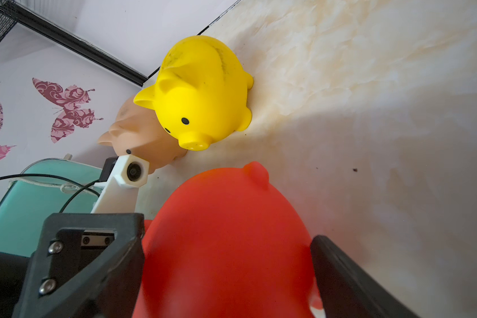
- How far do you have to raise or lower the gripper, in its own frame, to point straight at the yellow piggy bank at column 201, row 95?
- up: 4 cm
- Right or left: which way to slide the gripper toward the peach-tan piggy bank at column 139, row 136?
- left
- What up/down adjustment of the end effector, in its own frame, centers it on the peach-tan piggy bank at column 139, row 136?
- down: 2 cm
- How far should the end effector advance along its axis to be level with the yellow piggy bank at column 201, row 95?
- 11 cm
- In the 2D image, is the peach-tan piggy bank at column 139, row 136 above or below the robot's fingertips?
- above
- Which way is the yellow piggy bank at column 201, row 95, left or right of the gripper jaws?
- left
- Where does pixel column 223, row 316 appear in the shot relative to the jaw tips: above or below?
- below
